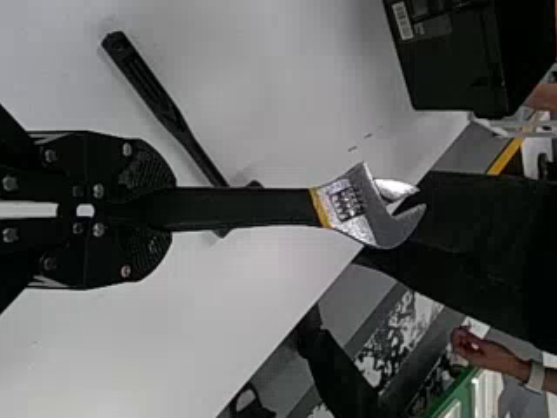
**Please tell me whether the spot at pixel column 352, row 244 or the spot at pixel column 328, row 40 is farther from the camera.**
The spot at pixel column 352, row 244

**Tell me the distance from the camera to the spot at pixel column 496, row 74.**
About 44.8 cm

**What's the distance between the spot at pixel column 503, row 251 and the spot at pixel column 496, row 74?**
About 39.0 cm

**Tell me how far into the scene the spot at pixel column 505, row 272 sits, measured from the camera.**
About 69.7 cm

